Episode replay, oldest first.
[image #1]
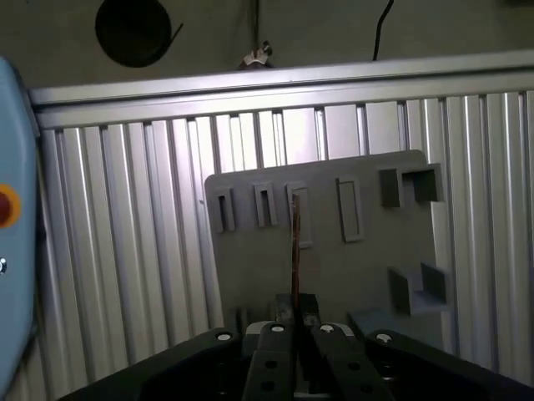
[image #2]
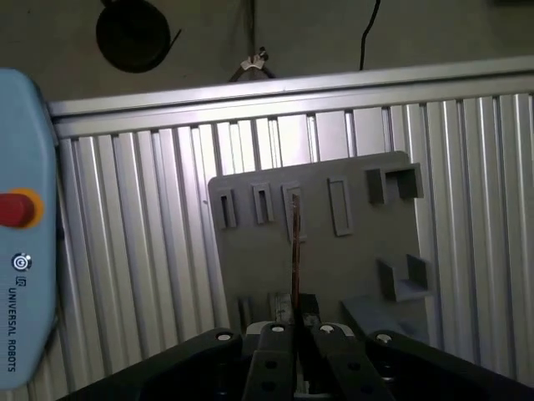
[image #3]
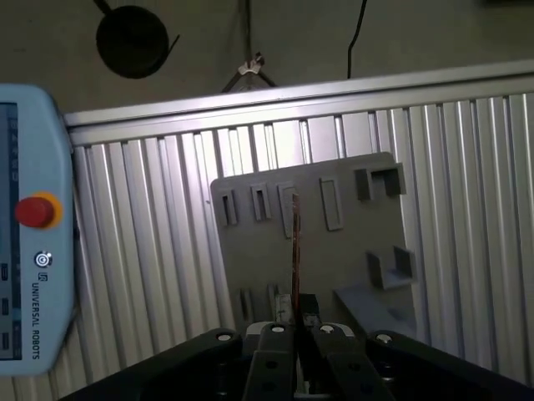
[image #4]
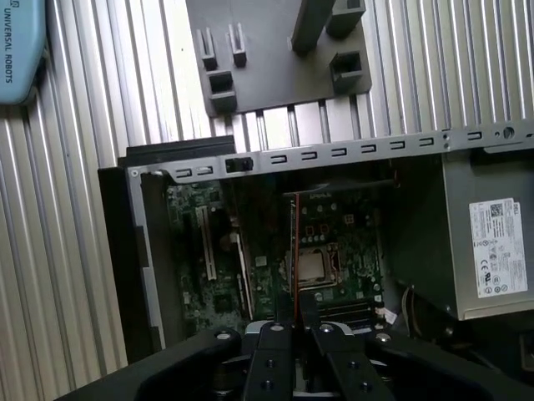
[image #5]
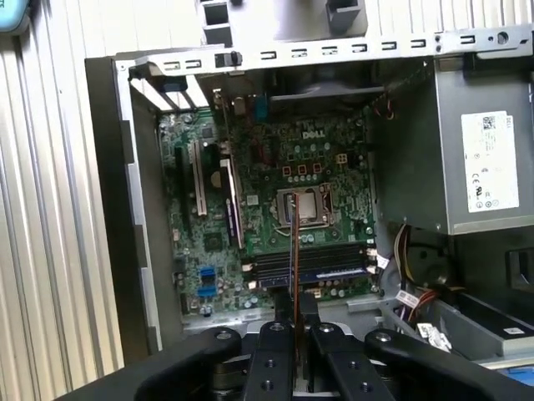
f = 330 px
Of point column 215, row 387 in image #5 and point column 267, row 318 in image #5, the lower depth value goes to point column 215, row 387 in image #5.
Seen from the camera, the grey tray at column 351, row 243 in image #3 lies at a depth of 370 mm.
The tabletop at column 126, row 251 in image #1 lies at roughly 305 mm from the camera.
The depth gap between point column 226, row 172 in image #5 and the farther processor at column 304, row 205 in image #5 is 69 mm.
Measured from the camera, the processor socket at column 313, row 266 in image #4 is 398 mm away.
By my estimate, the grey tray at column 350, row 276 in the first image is 308 mm from the camera.
